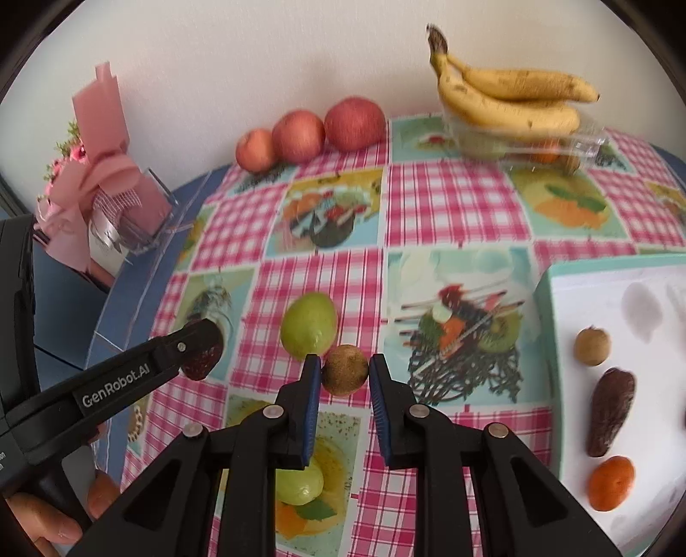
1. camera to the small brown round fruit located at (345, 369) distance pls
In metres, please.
The camera is 0.120 metres from the small brown round fruit located at (345, 369).
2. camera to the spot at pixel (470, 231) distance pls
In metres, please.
The camera is 0.187 metres from the spot at pixel (470, 231).
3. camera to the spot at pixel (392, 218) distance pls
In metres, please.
The camera is 0.220 metres from the spot at pixel (392, 218).
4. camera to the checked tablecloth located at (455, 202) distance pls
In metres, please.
The camera is 0.204 metres from the checked tablecloth located at (455, 202).
